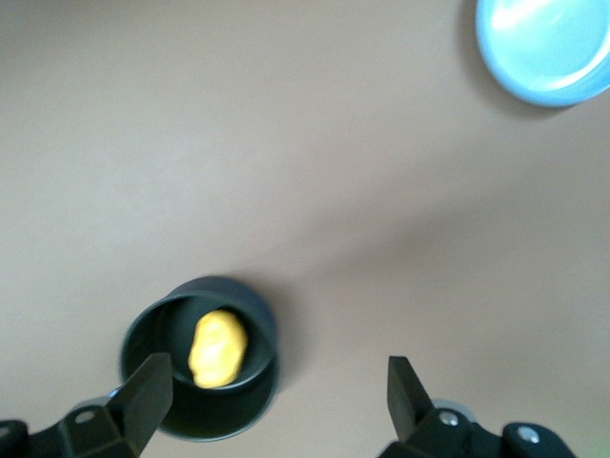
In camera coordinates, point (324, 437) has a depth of 49 cm.
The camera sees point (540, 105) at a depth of 44 cm.
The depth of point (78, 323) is 47 cm.
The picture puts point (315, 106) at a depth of 44 cm.
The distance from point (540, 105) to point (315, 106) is 27 cm.
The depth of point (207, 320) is 42 cm.
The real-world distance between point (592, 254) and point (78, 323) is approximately 66 cm.
